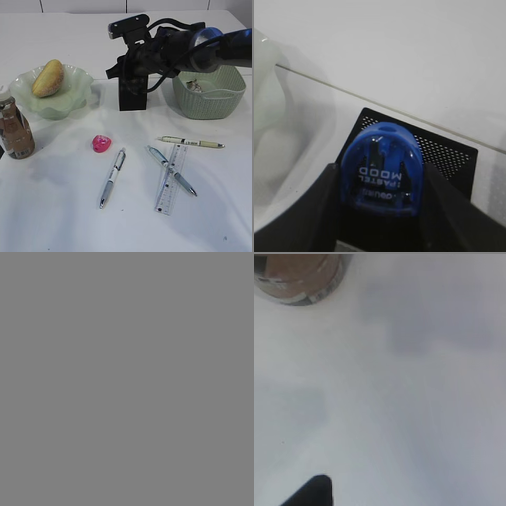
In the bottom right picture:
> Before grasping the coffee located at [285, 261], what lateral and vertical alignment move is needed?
Move the gripper 64 millimetres to the left and 69 millimetres up.
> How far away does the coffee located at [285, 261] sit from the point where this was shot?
180 millimetres, roughly.
